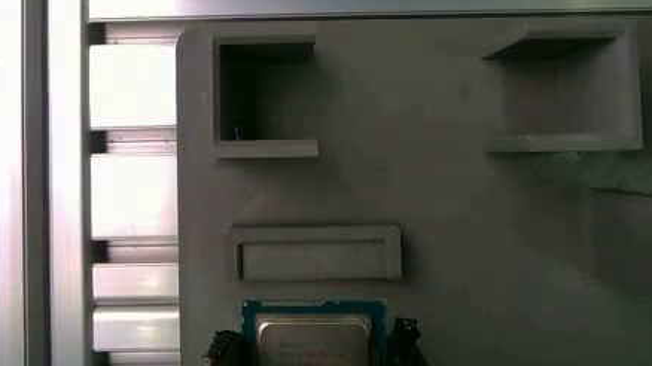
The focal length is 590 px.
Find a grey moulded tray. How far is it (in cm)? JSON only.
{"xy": [569, 72], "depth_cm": 19.7}
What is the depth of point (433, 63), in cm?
20.9
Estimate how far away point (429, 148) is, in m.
0.208
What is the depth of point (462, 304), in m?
0.206
